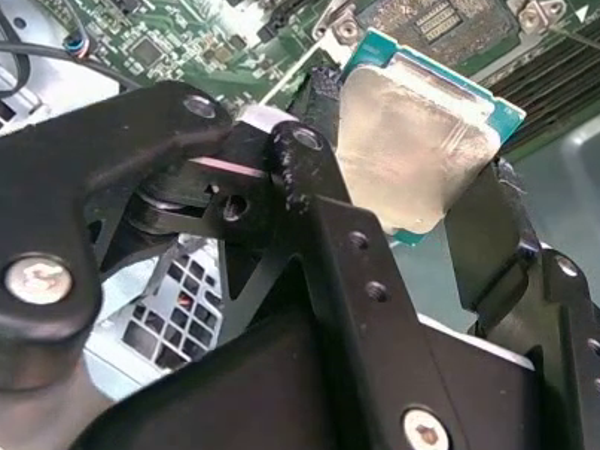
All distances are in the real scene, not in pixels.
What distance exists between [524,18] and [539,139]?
0.068 metres

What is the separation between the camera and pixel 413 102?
138mm

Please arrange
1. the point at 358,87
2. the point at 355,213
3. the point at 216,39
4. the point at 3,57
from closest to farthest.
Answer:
1. the point at 355,213
2. the point at 358,87
3. the point at 216,39
4. the point at 3,57

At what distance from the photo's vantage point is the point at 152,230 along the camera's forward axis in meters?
0.107

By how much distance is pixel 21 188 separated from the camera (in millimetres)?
74

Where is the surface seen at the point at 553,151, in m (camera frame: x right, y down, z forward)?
(0.131, -0.038, 0.293)

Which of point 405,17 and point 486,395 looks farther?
point 405,17

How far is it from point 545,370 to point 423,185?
0.229 ft

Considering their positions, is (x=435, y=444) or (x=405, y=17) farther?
(x=405, y=17)

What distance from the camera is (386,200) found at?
152mm

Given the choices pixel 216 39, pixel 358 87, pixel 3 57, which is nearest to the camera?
pixel 358 87

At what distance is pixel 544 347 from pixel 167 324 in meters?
0.270

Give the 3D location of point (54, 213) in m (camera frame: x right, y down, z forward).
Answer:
(-0.029, -0.001, 0.073)

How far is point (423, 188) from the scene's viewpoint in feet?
0.496

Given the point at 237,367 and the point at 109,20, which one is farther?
the point at 109,20

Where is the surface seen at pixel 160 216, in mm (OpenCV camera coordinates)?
(-24, -2, 106)

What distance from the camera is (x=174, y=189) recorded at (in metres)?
0.105

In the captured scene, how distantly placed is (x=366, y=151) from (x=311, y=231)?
0.063m

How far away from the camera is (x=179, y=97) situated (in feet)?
0.339

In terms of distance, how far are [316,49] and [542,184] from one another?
0.130 metres

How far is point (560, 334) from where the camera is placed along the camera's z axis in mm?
93

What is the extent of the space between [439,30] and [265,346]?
0.228m

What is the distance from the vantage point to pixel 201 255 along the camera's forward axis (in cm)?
38.7
